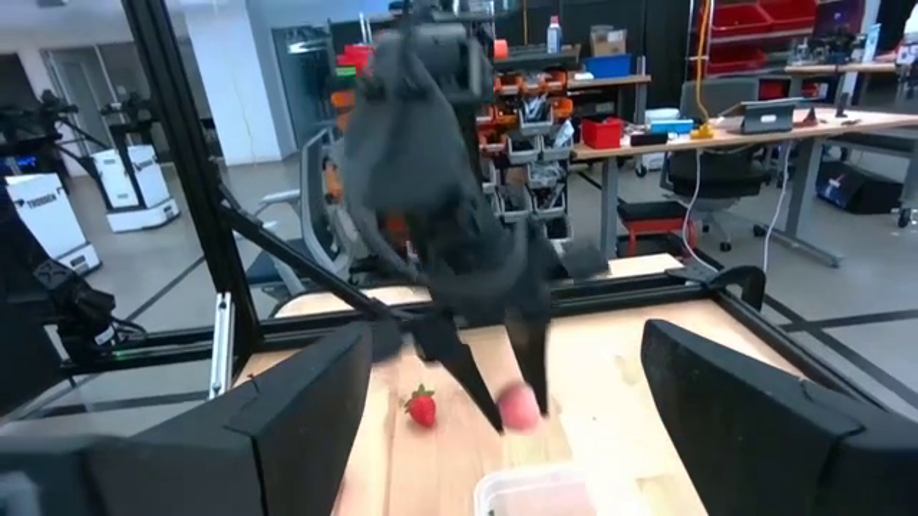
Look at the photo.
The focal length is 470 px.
Prompt: Distance and direction, both horizontal and vertical, from the gripper's aim to the red strawberry located at (422, 406)?
Options: left by 5 cm; up by 28 cm | right by 5 cm; down by 28 cm | left by 5 cm; down by 28 cm | right by 5 cm; up by 28 cm
Response: left by 5 cm; down by 28 cm

Prompt: How much reach is still needed along the approach axis to get level with the red strawberry located at (422, 406)?
Options: 34 cm | 8 cm | 16 cm | 4 cm
Response: 34 cm

